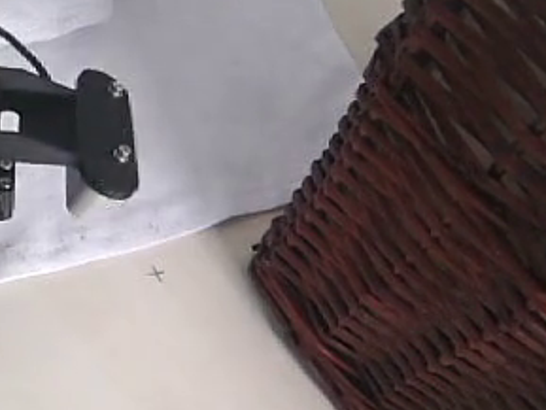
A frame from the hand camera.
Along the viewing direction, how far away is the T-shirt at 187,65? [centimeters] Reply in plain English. Measured from the camera, the T-shirt at 187,65 is 57.2 centimeters away.
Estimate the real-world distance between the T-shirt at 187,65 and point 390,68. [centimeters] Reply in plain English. Point 390,68 lies at a distance from the T-shirt at 187,65 of about 24.1 centimeters.
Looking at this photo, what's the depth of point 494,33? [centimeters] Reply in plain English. The distance between the lens and point 494,33 is 30.3 centimeters.
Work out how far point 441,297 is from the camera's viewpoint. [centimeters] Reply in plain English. In this image, the depth of point 441,297 is roughly 38.1 centimeters.
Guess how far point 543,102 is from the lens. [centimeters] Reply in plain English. The range from the camera to point 543,102 is 29.6 centimeters.
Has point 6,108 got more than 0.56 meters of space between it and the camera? No.
